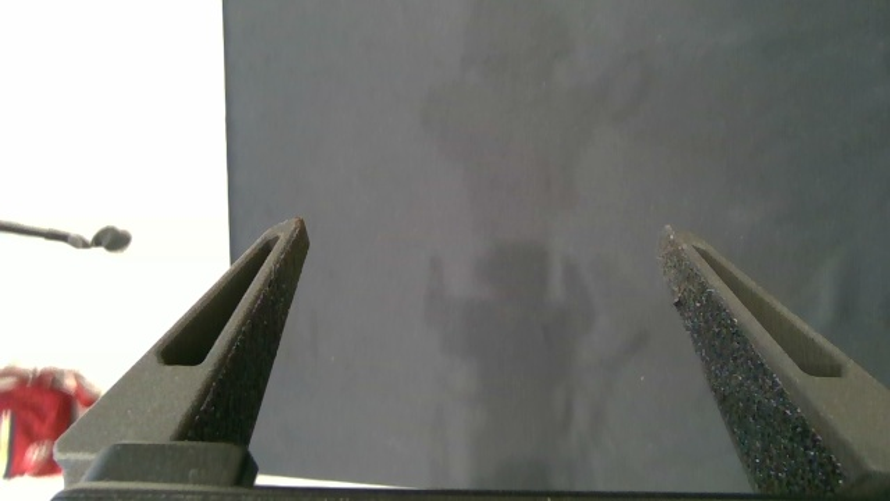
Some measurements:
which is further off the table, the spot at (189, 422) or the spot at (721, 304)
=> The spot at (189, 422)
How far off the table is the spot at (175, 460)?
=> 31.9 centimeters
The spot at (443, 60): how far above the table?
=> 0.0 centimeters
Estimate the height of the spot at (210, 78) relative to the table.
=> 0.0 centimeters
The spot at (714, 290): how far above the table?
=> 26.5 centimeters
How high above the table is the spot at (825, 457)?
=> 29.6 centimeters
